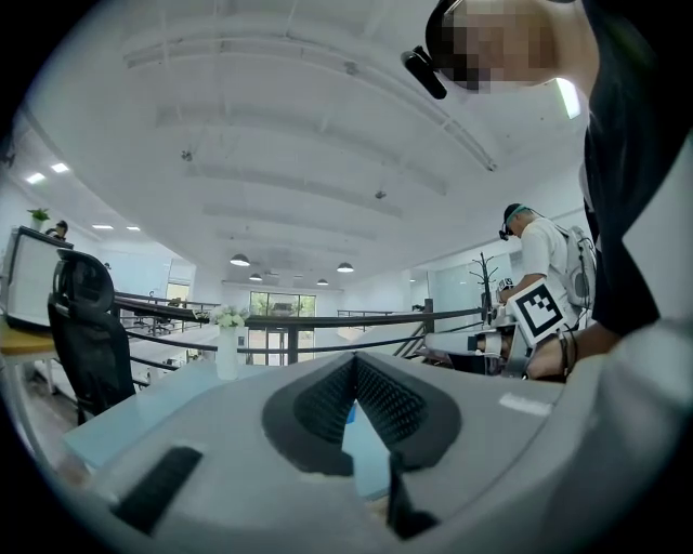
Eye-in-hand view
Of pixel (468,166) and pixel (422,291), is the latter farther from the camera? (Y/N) Y.
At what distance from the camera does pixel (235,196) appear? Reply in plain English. It's about 11.3 feet away.
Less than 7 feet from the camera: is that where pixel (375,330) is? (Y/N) N.
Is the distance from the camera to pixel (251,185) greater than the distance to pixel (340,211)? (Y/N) N.
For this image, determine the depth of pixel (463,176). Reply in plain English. I'd say 8.9 feet.
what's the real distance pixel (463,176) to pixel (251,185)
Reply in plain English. About 15.5 feet.
